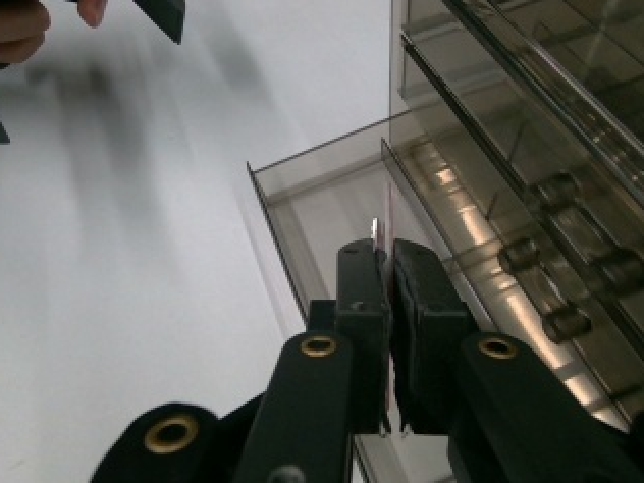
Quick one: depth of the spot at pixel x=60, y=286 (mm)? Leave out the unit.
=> 226
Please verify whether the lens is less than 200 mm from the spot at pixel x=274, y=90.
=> no
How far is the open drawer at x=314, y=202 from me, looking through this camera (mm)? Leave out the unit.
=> 228
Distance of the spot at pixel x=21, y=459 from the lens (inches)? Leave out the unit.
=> 7
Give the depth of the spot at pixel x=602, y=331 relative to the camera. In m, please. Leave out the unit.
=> 0.12
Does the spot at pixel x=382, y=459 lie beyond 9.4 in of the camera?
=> no
